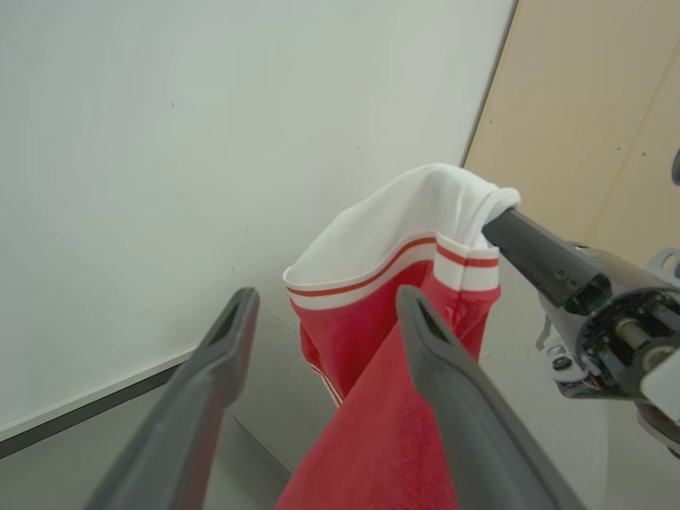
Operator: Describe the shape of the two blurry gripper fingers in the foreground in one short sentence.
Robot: They are long and narrow with rounded tips.
Operator: Camera distance of point column 226, row 346, in inches?
Robot: 3.4 inches
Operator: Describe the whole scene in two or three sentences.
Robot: A red and white piece of fabric hangs from a dark robotic gripper that reaches in from the right. Two blurry grey fingers are in the foreground, pointing toward the fabric. Behind them are a pale wall, a grey surface and a beige panelled area.
Operator: How much larger is the depth of point column 257, row 93 than that of point column 498, row 201, in inches?
Robot: 20.7 inches
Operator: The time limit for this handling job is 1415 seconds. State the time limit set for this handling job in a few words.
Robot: 1415 seconds
Operator: Tell me how far into the scene the beige panel located at column 610, row 107 sits, measured from the camera. Measure in inches.
Robot: 49.7 inches
Operator: How far does the camera sit from the clothing located at column 390, row 234, in inches?
Robot: 7.4 inches
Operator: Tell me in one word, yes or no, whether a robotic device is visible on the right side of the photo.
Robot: Yes
